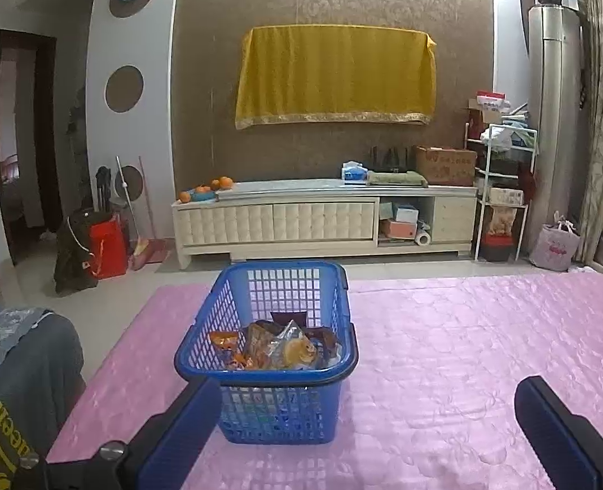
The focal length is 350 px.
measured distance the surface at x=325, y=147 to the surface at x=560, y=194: 1.47 metres
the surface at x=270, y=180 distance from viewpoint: 2.09 metres
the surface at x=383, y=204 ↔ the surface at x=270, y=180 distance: 0.71 metres
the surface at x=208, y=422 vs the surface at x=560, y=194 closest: the surface at x=208, y=422
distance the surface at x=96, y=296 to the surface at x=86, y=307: 0.12 metres
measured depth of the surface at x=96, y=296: 1.64 metres
